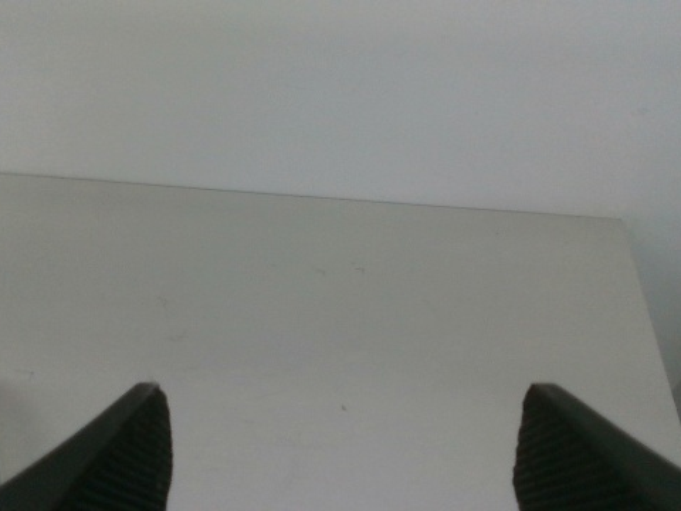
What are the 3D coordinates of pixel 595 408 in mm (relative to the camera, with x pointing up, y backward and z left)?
(-108, -464, -180)

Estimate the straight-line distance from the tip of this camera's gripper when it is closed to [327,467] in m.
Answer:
0.327

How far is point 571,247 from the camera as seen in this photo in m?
0.573

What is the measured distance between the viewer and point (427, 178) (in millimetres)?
593

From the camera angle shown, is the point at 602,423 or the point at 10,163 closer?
the point at 602,423

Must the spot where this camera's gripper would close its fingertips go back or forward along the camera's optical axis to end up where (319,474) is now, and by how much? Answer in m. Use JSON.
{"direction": "forward", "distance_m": 0.304}

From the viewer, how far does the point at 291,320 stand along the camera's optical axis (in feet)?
1.669

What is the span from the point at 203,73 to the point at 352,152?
146mm

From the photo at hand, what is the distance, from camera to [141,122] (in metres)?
0.575

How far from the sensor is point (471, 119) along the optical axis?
1.805 ft

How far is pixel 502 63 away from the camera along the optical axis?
0.516 metres

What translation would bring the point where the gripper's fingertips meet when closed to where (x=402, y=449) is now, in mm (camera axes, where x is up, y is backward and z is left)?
(-100, -320, -40)

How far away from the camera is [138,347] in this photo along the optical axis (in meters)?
0.481

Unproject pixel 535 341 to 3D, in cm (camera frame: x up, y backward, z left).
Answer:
(-6.6, -50.3, -15.0)

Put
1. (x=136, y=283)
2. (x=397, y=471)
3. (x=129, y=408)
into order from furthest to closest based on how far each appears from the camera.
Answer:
(x=136, y=283), (x=397, y=471), (x=129, y=408)

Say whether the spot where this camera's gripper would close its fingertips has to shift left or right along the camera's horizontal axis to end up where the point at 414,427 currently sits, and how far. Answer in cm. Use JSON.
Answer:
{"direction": "right", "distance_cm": 5.0}

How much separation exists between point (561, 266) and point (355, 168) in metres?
0.198

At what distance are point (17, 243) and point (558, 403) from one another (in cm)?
55.4

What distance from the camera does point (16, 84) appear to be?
56.0cm

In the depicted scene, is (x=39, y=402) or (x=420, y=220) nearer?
(x=39, y=402)

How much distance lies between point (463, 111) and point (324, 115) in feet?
0.386

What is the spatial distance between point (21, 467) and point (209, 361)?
0.141 meters

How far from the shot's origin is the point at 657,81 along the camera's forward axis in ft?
1.701

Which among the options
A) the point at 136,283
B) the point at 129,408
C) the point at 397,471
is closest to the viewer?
the point at 129,408

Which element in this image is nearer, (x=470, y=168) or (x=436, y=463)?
(x=436, y=463)

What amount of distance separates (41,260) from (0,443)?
17.1 centimetres

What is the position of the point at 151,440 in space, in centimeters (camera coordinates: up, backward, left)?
(-3.0, -10.4, 3.1)
